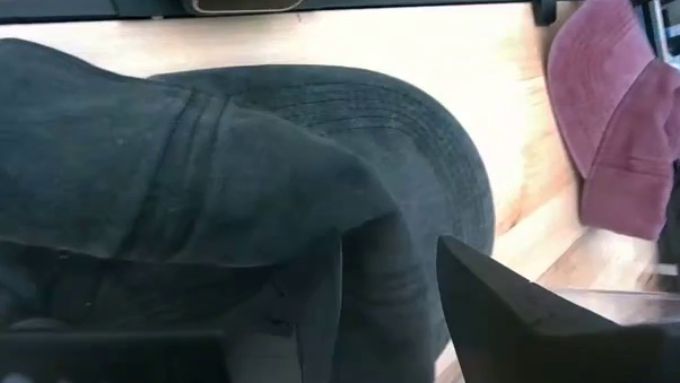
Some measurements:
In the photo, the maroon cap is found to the right of the gripper.
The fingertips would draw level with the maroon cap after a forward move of 20.9cm.
